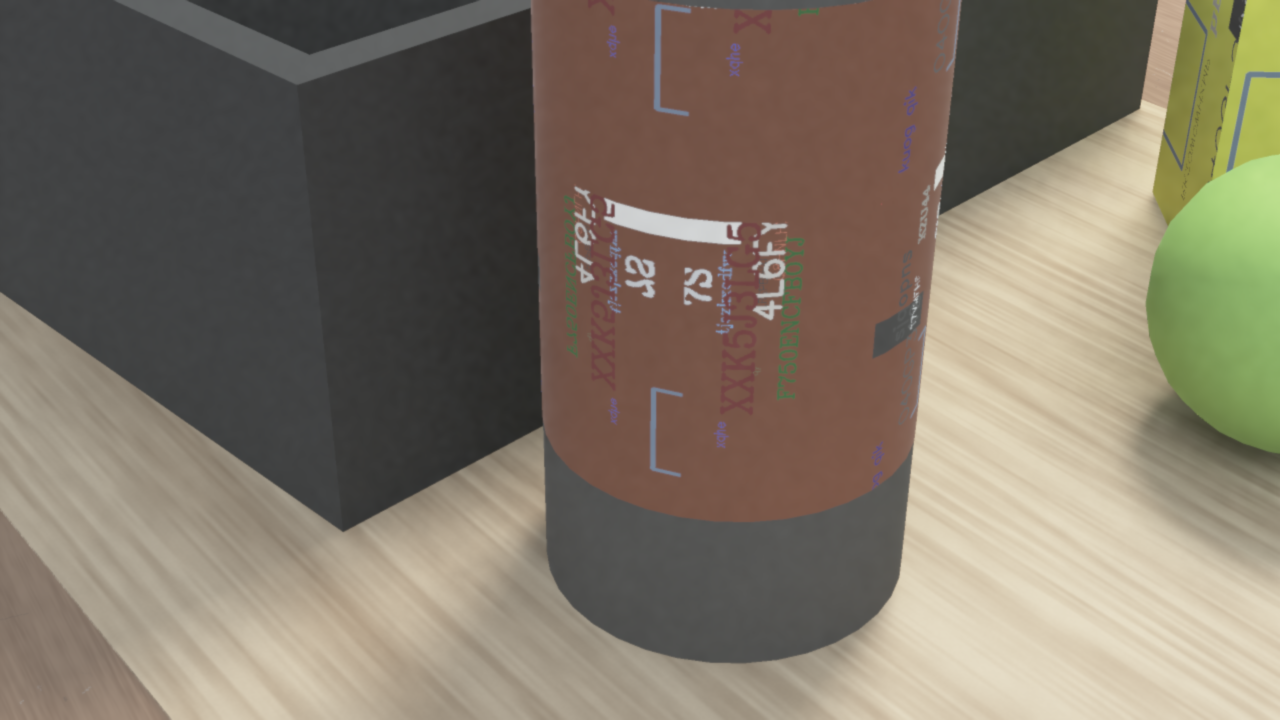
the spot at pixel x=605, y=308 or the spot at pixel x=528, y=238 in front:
The spot at pixel x=605, y=308
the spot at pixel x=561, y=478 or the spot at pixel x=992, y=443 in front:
The spot at pixel x=561, y=478
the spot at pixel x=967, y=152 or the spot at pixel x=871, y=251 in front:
The spot at pixel x=871, y=251
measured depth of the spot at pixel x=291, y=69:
38 centimeters
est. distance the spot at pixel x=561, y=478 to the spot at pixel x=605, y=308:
6 centimeters
